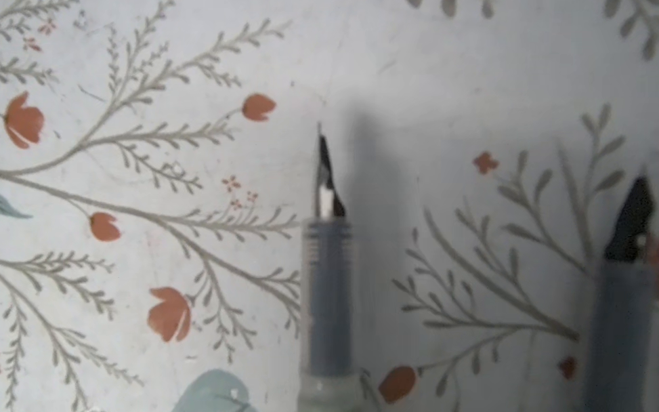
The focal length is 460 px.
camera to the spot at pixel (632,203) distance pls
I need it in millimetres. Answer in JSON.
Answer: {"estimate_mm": 79}
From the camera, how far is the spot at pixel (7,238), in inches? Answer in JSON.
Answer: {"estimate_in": 4.4}
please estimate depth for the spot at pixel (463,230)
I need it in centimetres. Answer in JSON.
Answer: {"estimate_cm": 9.1}
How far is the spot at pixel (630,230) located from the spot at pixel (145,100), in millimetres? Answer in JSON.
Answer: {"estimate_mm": 100}
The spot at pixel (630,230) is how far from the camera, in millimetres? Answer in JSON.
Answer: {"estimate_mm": 77}
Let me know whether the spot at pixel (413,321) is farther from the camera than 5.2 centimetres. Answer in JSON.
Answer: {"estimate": true}
